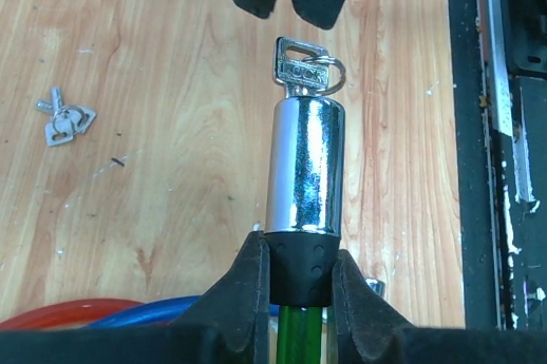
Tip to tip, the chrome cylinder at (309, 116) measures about 3.8cm.
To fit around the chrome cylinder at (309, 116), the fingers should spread 2.0cm.
